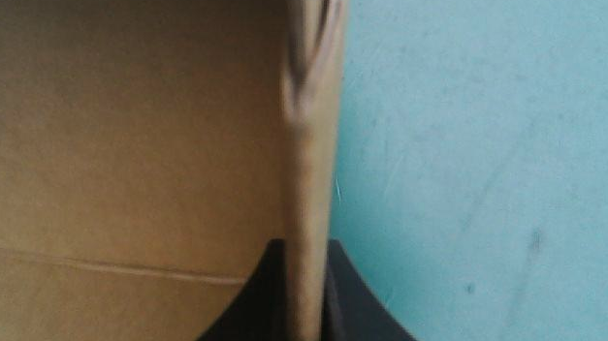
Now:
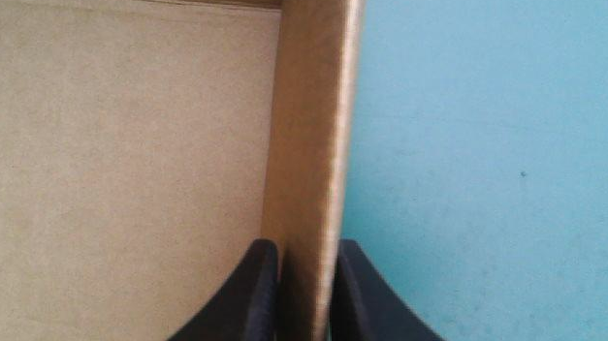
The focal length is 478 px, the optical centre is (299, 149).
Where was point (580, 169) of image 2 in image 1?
out of view
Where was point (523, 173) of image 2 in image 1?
out of view
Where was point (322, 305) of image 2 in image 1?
moved
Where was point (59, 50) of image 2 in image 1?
out of view
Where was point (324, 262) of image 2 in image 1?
moved
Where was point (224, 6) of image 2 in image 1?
out of view
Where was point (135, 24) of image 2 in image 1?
out of view
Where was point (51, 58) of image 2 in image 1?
out of view
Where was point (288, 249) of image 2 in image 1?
moved
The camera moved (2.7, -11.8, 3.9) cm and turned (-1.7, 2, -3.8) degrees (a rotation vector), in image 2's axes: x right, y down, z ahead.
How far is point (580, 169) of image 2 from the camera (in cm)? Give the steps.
Same point in image 1: out of view, so can't triangulate
Depth ≈ 19.7 cm
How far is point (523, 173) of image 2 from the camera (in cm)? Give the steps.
Same point in image 1: out of view, so can't triangulate
Depth ≈ 19.9 cm
